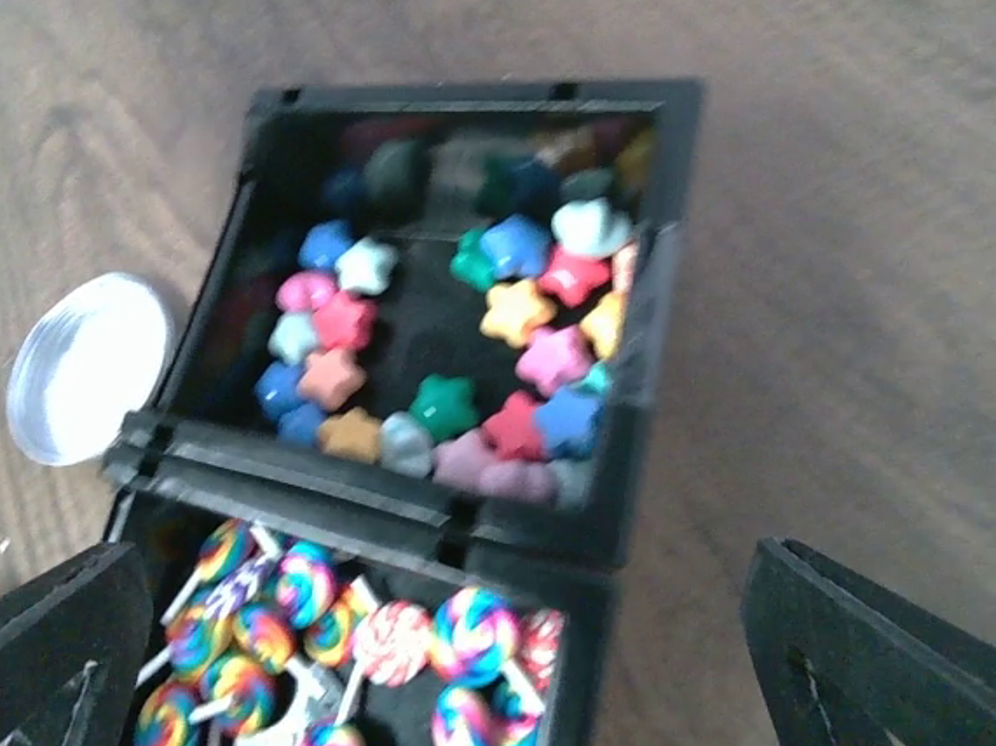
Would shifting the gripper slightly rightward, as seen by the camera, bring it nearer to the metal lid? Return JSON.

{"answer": "no"}

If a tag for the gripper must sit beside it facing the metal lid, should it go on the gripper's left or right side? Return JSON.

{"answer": "left"}

